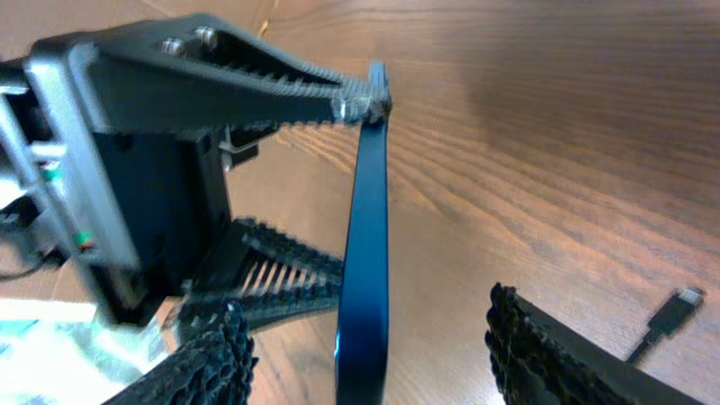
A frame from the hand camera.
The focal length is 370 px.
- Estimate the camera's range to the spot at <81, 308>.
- 729 mm
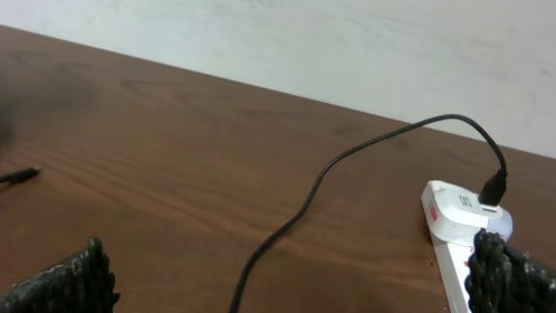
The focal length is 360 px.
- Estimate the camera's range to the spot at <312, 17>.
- 555 mm
